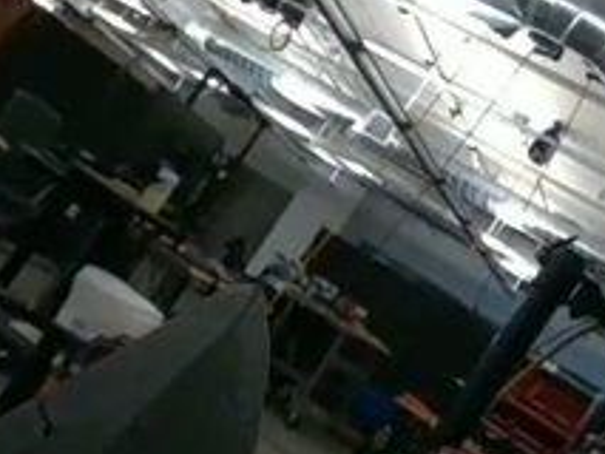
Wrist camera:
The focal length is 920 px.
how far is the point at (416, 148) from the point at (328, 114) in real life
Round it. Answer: 0.6m
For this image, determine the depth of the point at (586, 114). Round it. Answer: It's about 4.8m away.
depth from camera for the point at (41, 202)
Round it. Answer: Roughly 5.0m from the viewpoint.
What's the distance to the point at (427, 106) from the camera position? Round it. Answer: 5.2m.
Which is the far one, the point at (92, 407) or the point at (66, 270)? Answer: That would be the point at (66, 270).
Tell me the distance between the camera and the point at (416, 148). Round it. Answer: The camera is 5.1m from the point at (416, 148).
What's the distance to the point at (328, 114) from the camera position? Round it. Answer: About 5.3m from the camera.
